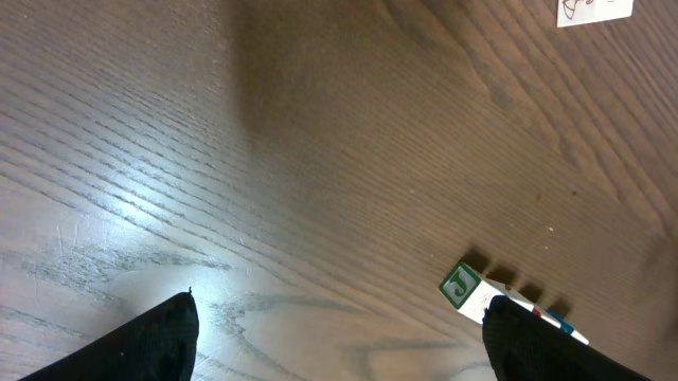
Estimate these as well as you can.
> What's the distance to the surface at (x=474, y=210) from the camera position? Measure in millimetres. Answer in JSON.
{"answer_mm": 266}
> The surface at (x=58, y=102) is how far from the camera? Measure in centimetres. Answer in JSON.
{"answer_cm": 17.0}
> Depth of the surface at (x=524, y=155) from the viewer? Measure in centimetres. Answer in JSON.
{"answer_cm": 26.3}
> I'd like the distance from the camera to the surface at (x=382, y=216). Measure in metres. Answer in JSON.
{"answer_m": 0.244}
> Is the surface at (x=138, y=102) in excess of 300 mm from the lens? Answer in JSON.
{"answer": false}
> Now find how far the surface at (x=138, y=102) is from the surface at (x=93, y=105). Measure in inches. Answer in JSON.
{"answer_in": 0.8}
